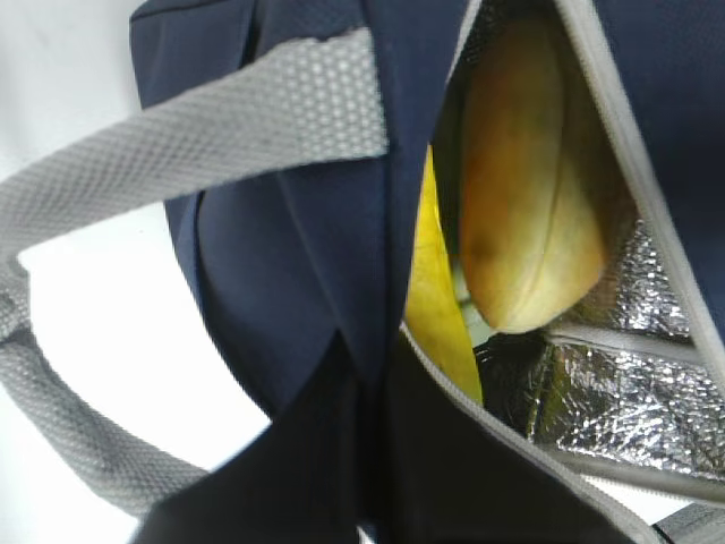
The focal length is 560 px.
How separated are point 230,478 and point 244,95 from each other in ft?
0.18

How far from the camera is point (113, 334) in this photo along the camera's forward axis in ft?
0.92

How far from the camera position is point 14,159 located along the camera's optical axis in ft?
0.85

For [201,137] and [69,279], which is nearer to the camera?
[201,137]

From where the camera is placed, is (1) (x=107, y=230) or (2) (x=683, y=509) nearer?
(1) (x=107, y=230)

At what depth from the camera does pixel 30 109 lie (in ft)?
0.85

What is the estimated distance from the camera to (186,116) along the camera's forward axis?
0.294ft

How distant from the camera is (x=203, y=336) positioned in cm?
28.9

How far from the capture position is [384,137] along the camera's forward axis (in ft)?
0.31

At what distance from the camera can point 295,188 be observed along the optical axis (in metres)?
0.10

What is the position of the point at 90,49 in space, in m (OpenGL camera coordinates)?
(-0.126, 0.094, -0.260)

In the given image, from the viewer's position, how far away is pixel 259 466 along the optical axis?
0.07 m

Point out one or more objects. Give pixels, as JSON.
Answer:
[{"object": "bag", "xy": [284, 261]}]

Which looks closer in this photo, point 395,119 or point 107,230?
point 395,119

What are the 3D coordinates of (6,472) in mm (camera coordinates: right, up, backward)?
(-176, -108, -277)

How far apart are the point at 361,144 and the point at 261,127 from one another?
0.02 meters

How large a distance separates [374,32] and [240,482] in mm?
66

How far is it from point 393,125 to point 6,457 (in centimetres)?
28.5
